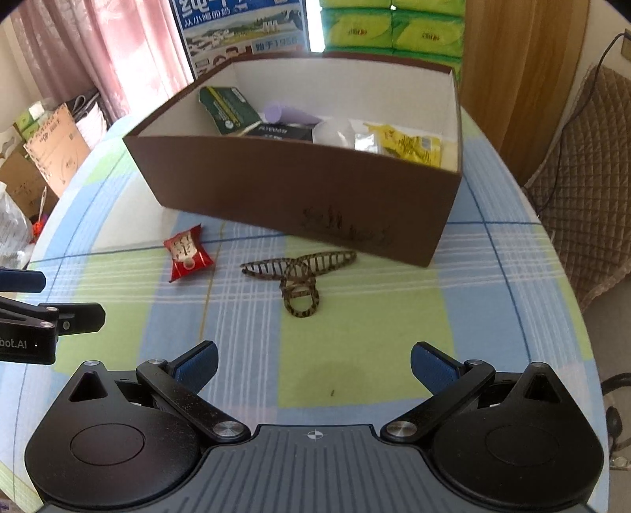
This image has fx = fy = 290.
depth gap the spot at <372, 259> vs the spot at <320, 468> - 9.4 inches
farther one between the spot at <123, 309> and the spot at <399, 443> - the spot at <123, 309>
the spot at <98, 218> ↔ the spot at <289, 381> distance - 15.7 inches
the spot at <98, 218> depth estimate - 14.7 inches
